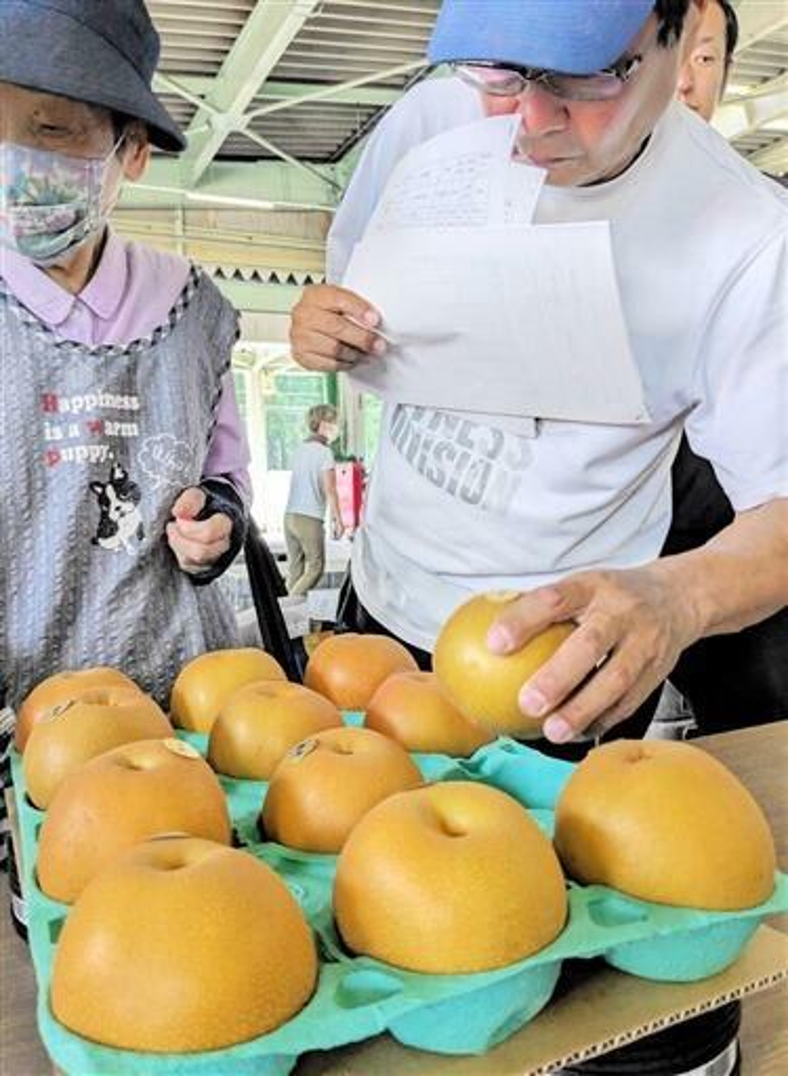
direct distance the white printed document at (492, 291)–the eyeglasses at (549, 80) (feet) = 0.7
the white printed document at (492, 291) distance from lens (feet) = 4.4
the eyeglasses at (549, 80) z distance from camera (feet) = 3.8
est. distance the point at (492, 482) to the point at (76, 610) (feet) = 1.2
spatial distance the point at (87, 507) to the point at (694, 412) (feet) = 1.6
